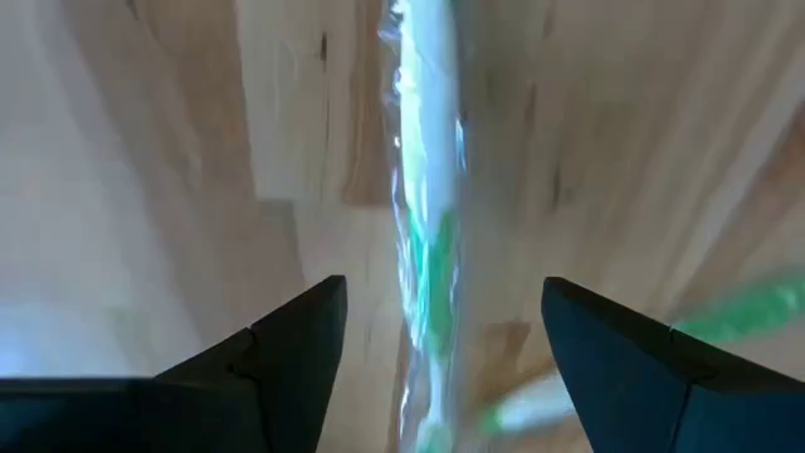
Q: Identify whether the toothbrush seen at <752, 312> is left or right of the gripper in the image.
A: Right
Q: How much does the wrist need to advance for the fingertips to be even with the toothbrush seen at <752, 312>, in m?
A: 0.017 m
